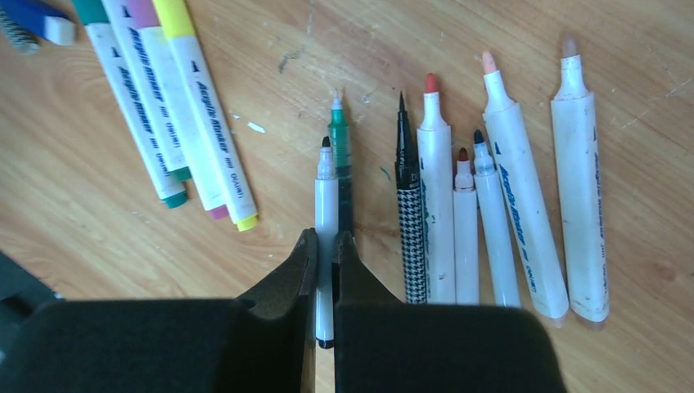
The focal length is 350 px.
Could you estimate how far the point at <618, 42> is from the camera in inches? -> Around 4.5 in.
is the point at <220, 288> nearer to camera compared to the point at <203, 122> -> No.
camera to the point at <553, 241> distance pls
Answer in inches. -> Around 5.3 in.
